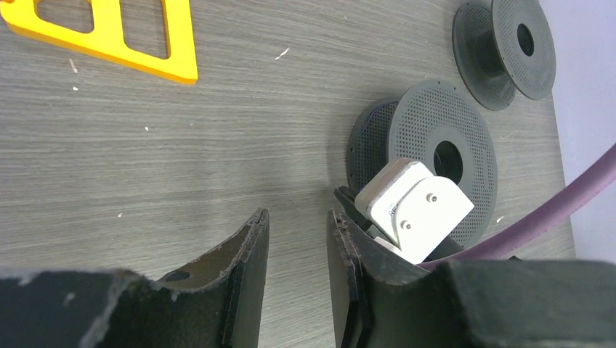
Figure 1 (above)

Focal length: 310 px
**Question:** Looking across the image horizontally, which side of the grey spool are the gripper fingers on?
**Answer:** Left.

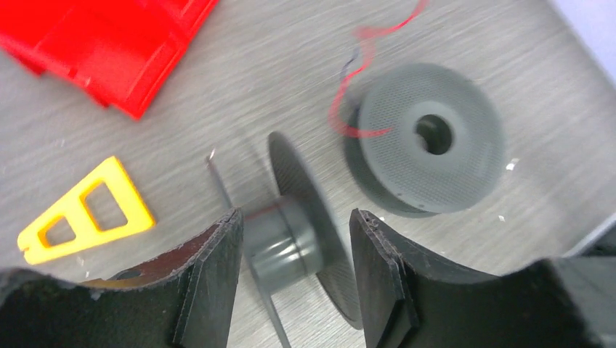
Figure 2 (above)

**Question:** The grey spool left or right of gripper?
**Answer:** Right.

